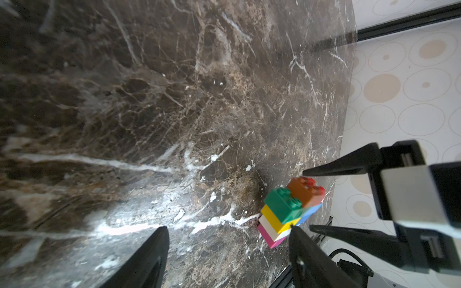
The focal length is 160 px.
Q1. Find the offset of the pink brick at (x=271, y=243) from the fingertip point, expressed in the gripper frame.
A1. To get to the pink brick at (x=271, y=243): 5.5 cm to the right, 11.2 cm down and 6.8 cm forward.

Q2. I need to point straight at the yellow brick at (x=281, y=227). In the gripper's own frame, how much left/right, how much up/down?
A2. The sideways and vertical offset from the gripper's axis to the yellow brick at (x=281, y=227) is 6.1 cm to the right and 7.8 cm down.

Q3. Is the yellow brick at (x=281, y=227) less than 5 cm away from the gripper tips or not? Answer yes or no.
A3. No.

